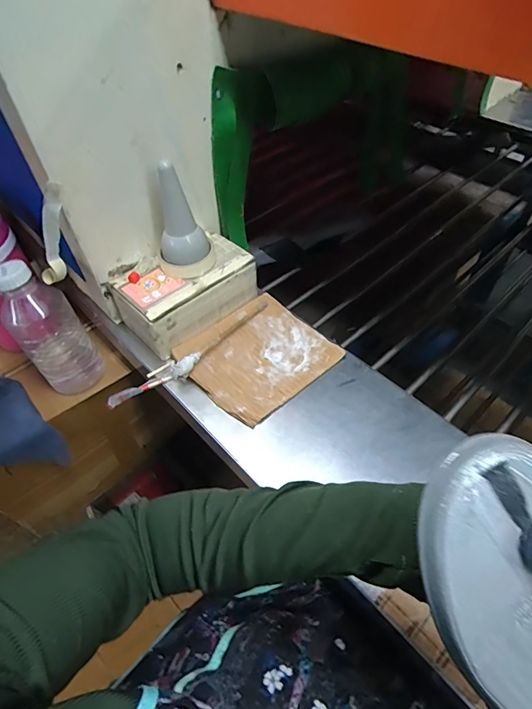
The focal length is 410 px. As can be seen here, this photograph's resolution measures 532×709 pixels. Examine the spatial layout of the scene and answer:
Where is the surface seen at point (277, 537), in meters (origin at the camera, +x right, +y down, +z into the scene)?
(0.008, 0.129, 0.287)

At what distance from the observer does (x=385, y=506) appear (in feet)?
0.883

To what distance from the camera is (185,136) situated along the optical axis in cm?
57.1

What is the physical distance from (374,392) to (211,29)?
512 millimetres

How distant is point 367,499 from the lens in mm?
278

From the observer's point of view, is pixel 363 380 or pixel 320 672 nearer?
pixel 320 672

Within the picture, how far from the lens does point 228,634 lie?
41.1 centimetres

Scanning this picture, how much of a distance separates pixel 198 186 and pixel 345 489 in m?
0.524

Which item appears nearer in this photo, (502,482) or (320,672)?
(502,482)

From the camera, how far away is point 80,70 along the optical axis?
0.429 m

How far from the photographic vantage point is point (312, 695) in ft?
1.181

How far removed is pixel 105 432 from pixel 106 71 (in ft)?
1.850

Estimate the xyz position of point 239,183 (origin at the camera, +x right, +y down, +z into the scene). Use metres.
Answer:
(-0.045, -0.291, 0.695)

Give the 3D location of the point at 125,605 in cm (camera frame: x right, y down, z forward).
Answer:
(-9.9, 17.7, 28.7)

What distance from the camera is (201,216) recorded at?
2.224ft

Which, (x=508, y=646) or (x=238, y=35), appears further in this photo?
(x=238, y=35)

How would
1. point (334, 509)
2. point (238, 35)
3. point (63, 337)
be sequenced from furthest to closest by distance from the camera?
point (63, 337) > point (238, 35) > point (334, 509)

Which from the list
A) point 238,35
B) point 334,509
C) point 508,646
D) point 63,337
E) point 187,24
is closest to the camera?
point 508,646

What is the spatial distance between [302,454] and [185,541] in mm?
233

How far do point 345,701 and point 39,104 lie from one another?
25.32 inches

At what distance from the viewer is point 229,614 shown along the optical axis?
445 mm

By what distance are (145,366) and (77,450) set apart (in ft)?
0.659

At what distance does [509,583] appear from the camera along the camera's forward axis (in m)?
0.186
